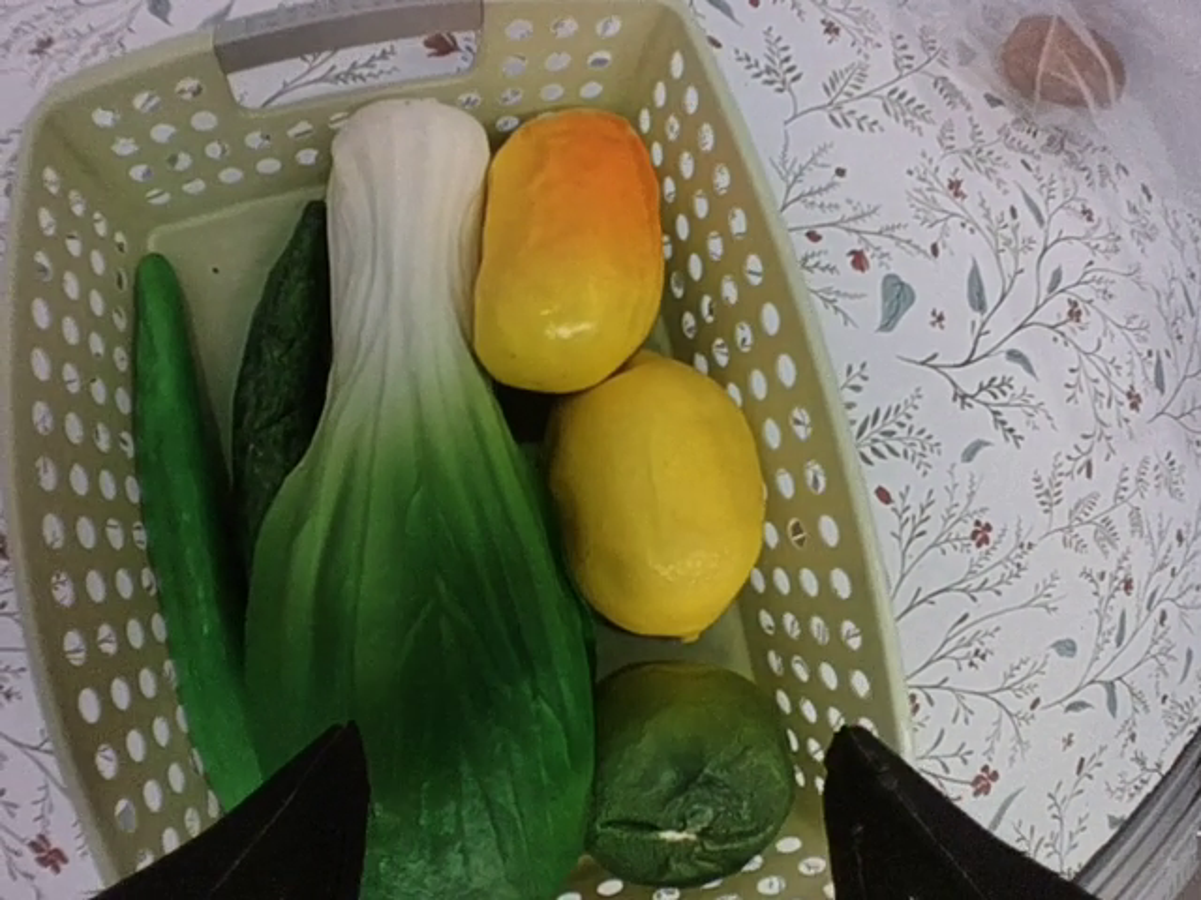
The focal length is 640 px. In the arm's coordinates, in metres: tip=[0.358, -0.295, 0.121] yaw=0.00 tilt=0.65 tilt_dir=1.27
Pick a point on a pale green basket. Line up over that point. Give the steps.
Pale green basket: pixel (143, 158)
Spot straight below the gripper: (551, 697)
Offset right in the picture ≈ -0.134 m
Offset up in the picture ≈ 0.152 m
Picture right, in the arm's axes = (cos(yaw), sin(yaw)) = (cos(0.00), sin(0.00)) = (1.000, 0.000)
Picture up, in the arm's axes = (-sin(yaw), cos(yaw)) = (0.000, 1.000)
Move = offset right * picture right + offset up * picture up = -0.134 * (1.000, 0.000) + 0.152 * (0.000, 1.000) = (-0.134, 0.152) m
Goal = tip + move = (0.358, -0.295) + (-0.134, 0.152) = (0.224, -0.143) m
Length of the move = sqrt((-0.134)^2 + 0.152^2) = 0.203 m
Lined up to begin with (within 0.02 m)? 0.203 >= 0.02, so no
